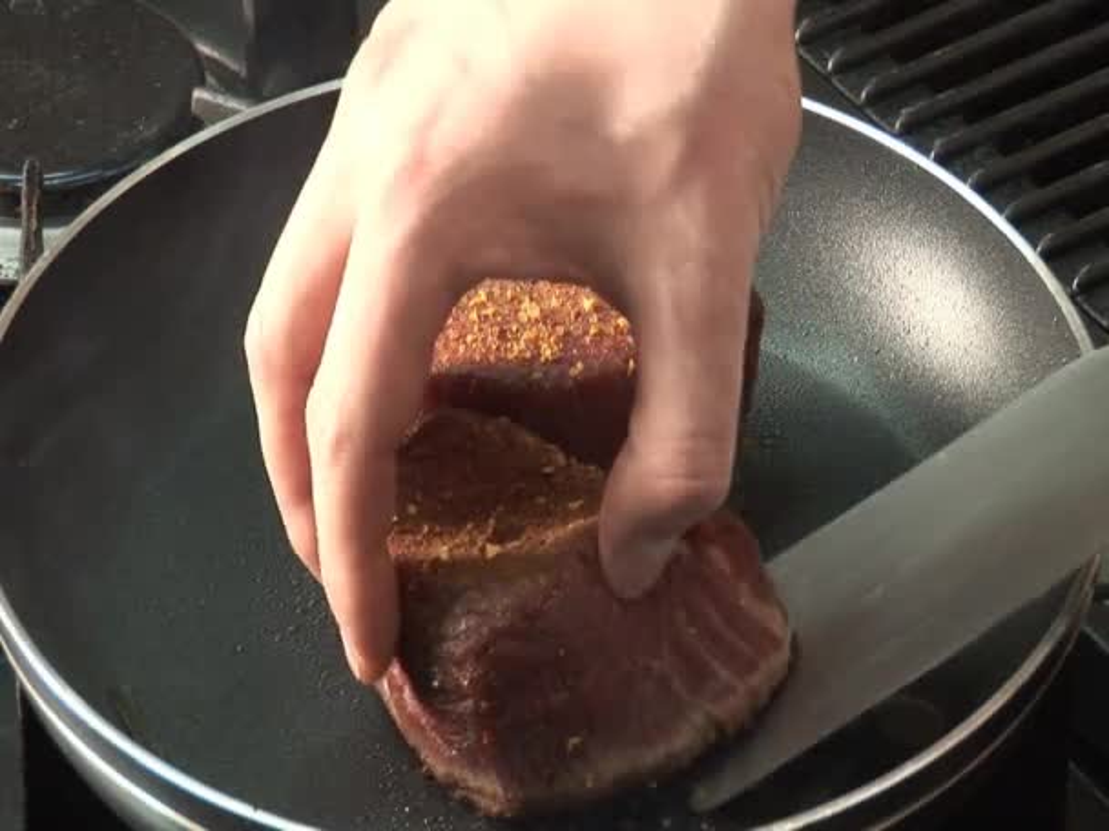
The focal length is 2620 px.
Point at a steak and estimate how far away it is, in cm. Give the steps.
Position in the image: (557, 627)
Edges: (400, 514), (721, 737)
Span in pixels = √((721 − 400)² + (737 − 514)²) = 391 px
Real span ≈ 9.0 cm
Depth = focal length × real span ÷ span in pixels = 2620 × 9.0 ÷ 391 = 60.3 cm
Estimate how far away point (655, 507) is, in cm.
54.3
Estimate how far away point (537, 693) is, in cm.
59.8
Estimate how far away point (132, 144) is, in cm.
75.7
